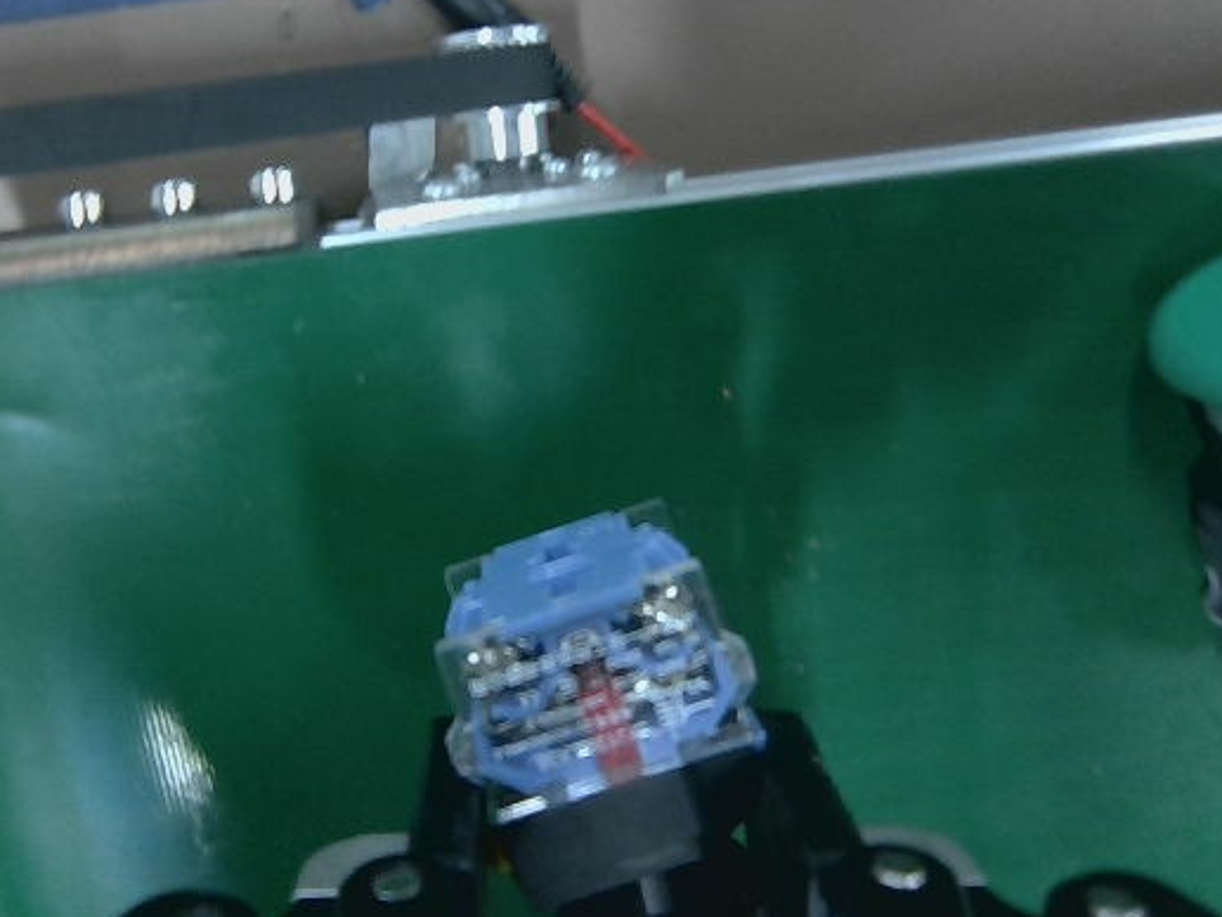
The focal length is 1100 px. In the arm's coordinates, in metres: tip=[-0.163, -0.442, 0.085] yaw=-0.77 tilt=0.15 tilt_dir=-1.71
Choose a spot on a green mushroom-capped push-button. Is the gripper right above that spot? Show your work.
Green mushroom-capped push-button: at (1216, 322)
Going straight down, the gripper lands at: (611, 780)
Error right in the picture ~ 0.096 m
Error up in the picture ~ 0.061 m
Picture right, in the arm's axes = (cos(yaw), sin(yaw)) = (cos(-0.77), sin(-0.77)) = (0.718, -0.696)
Picture up, in the arm's axes = (-sin(yaw), cos(yaw)) = (0.696, 0.718)
Move = error right * picture right + error up * picture up = 0.096 * (0.718, -0.696) + 0.061 * (0.696, 0.718) = (0.111, -0.023) m
Target = tip + move = (-0.163, -0.442) + (0.111, -0.023) = (-0.052, -0.465) m
Length of the move = sqrt(0.111**2 + (-0.023)**2) = 0.113 m
Lined up (within 0.02 m)? 0.113 >= 0.02, so no
